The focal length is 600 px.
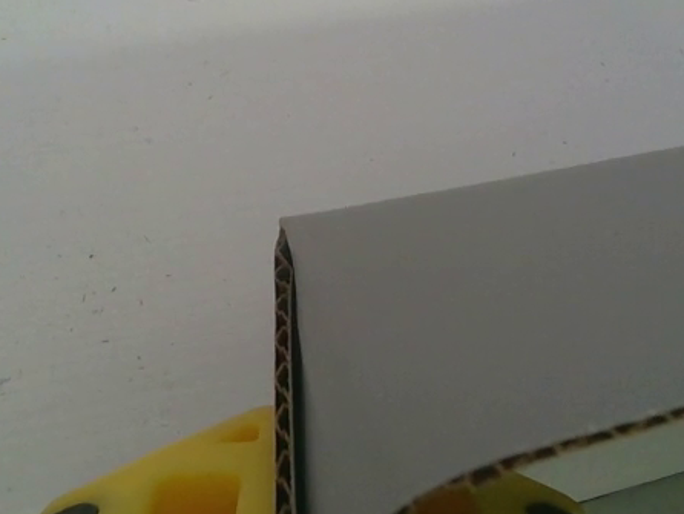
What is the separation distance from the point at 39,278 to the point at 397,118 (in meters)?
0.101

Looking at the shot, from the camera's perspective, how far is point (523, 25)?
0.186 m

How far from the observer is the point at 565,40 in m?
0.190

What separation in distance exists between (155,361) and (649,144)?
0.158 metres

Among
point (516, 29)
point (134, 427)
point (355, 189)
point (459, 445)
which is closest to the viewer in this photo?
point (459, 445)

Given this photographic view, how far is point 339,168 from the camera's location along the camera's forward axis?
0.159 m

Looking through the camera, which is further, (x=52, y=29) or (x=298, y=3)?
(x=298, y=3)

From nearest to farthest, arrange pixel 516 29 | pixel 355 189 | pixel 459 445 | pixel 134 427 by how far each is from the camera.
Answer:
pixel 459 445 < pixel 134 427 < pixel 355 189 < pixel 516 29

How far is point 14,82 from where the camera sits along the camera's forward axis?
13.8 centimetres

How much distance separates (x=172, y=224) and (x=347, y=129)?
0.054 meters

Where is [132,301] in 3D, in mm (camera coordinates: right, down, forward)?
(-49, 10, 137)

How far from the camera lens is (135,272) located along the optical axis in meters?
0.139

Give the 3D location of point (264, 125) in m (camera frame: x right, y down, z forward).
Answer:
(-0.020, -0.035, 0.155)

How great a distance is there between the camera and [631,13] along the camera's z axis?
20.0cm

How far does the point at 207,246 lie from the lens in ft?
0.476

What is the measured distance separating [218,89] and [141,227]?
0.042 meters

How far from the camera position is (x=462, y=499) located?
0.221ft

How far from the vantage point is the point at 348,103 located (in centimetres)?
16.4

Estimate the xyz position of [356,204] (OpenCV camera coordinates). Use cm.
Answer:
(0.4, -1.4, 15.8)

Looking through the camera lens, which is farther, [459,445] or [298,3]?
[298,3]

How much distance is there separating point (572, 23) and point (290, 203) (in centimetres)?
11.2

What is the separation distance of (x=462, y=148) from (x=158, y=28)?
89 mm

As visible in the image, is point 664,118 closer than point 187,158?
No
